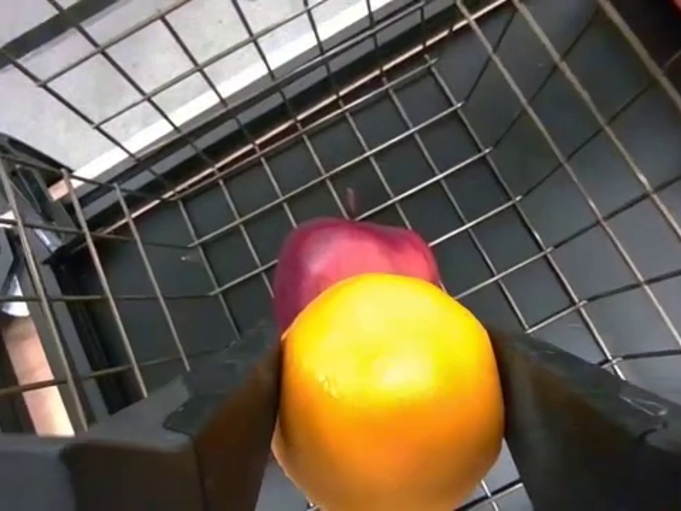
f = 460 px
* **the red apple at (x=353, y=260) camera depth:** 16.2cm
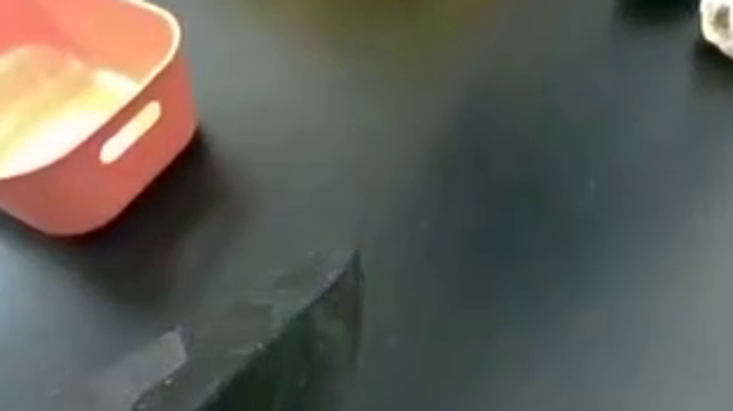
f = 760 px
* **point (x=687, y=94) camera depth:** 35.6cm
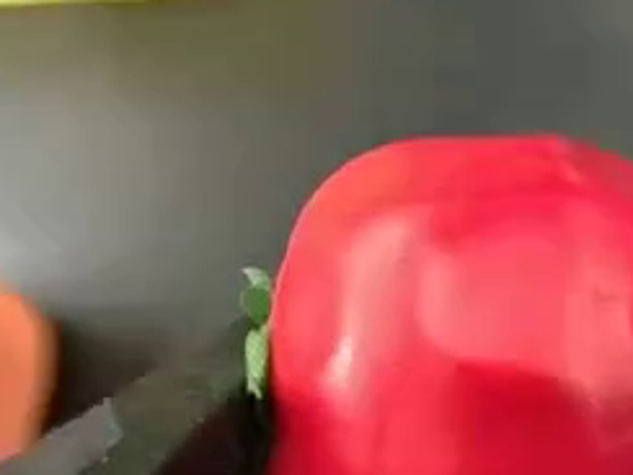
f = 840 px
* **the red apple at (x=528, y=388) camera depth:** 7.3cm
